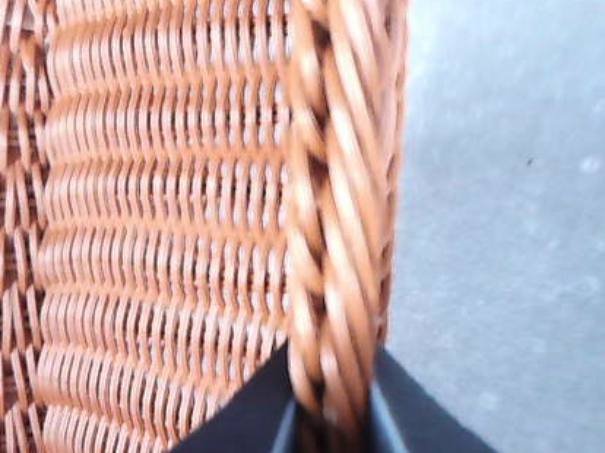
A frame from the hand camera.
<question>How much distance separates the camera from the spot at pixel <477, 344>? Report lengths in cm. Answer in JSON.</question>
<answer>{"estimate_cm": 40.7}</answer>
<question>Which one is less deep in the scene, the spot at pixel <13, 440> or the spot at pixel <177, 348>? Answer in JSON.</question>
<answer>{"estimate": "spot at pixel <177, 348>"}</answer>
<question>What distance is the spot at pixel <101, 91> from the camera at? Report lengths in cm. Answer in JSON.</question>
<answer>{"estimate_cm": 22.8}</answer>
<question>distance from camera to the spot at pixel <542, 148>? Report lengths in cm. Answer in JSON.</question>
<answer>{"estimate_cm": 45.7}</answer>
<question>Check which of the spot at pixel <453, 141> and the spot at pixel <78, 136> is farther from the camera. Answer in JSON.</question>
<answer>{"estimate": "spot at pixel <453, 141>"}</answer>
